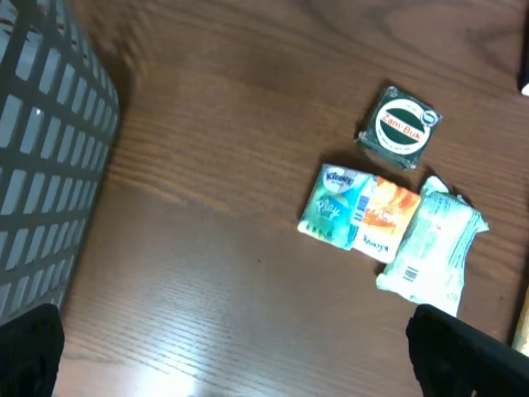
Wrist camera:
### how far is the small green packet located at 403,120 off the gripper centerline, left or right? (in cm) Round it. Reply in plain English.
17 centimetres to the right.

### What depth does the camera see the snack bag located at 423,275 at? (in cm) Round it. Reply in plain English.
Estimated at 35 centimetres.

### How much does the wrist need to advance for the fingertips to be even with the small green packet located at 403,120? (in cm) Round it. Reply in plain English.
About 29 centimetres along the axis.

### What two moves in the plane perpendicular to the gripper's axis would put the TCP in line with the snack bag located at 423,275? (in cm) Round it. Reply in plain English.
The gripper should go 19 centimetres to the right and 15 centimetres down.

